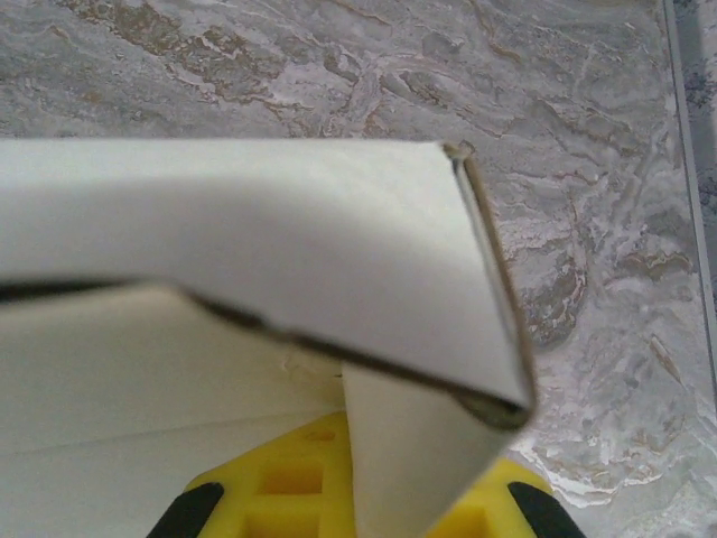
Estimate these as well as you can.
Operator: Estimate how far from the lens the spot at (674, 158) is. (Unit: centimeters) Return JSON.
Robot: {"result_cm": 39.4}
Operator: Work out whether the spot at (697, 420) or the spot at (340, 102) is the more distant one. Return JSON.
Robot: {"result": "spot at (697, 420)"}
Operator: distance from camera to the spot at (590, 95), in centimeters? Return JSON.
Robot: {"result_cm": 36.7}
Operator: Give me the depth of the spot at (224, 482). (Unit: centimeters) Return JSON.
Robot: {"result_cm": 6.5}
